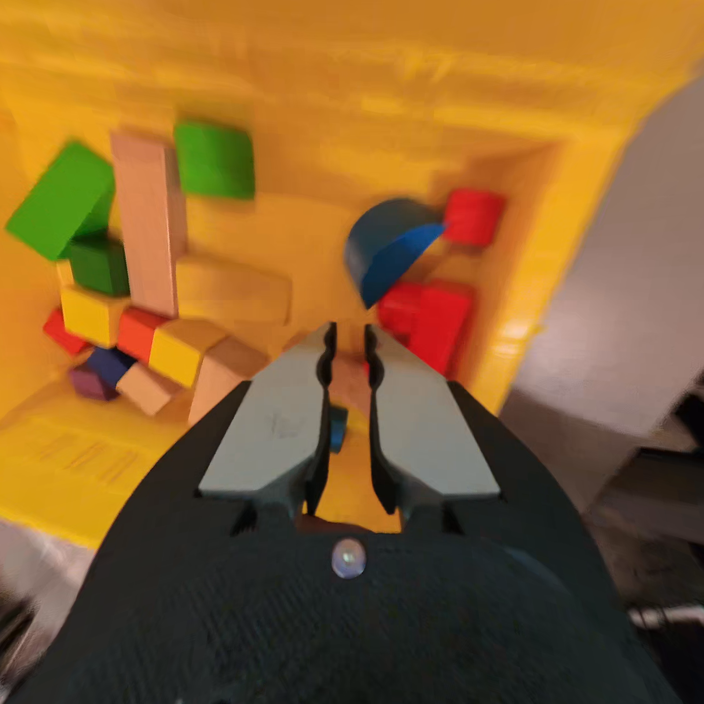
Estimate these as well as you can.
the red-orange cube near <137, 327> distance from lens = 18 cm
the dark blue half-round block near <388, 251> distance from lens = 12 cm
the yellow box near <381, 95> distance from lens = 8 cm
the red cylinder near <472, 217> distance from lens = 12 cm
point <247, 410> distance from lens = 8 cm
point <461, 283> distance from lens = 15 cm
